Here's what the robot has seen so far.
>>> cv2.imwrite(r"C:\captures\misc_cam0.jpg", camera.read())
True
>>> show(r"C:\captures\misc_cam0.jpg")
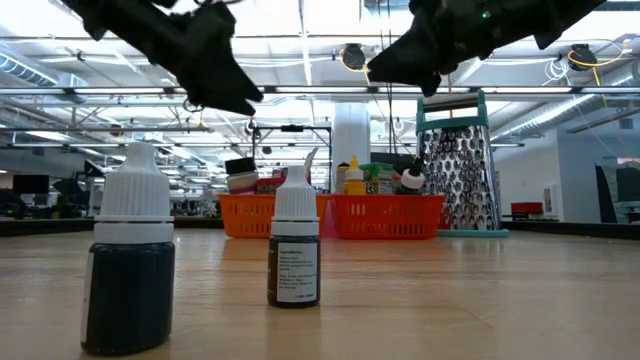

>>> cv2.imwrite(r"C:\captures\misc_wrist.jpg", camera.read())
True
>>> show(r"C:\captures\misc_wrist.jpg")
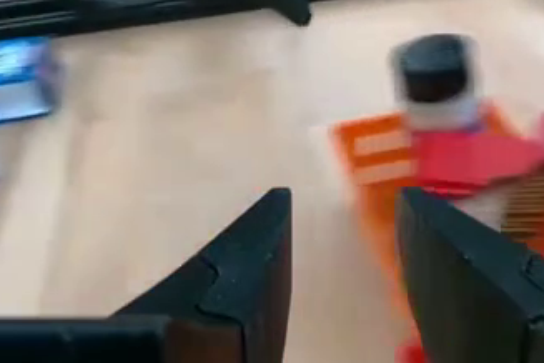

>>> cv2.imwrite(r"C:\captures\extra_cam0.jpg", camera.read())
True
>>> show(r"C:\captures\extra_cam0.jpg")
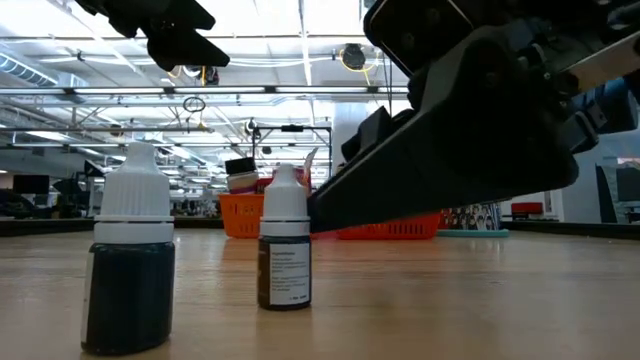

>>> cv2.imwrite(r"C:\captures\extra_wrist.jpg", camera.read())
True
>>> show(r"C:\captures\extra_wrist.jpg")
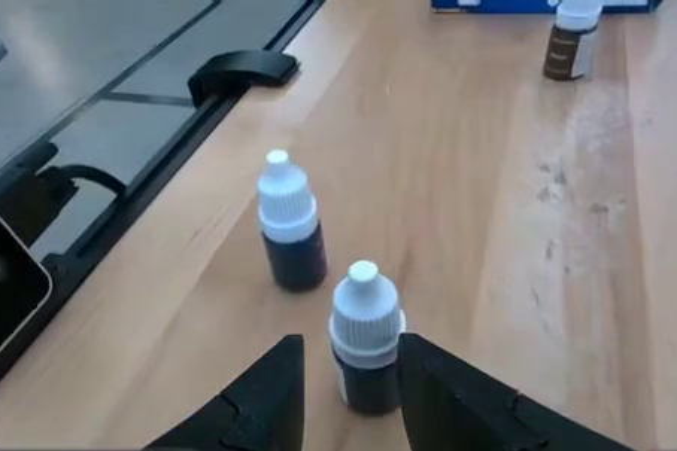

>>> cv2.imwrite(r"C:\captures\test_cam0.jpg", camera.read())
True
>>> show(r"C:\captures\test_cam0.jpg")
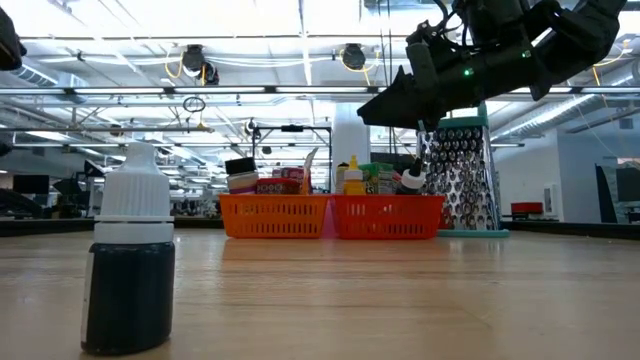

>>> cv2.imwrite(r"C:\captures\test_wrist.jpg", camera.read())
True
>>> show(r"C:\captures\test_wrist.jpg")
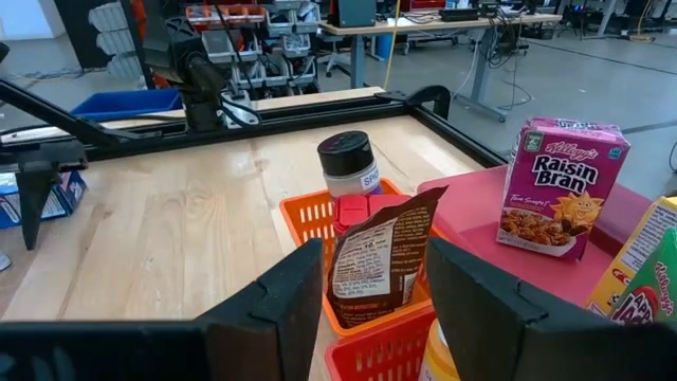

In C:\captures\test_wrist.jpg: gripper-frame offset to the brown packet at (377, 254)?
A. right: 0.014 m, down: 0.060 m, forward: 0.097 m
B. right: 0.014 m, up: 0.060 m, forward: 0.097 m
A.

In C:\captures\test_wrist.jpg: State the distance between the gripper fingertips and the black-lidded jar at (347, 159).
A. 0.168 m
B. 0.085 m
A.

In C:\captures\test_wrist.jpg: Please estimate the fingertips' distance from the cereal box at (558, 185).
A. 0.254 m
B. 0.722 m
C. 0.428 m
A.

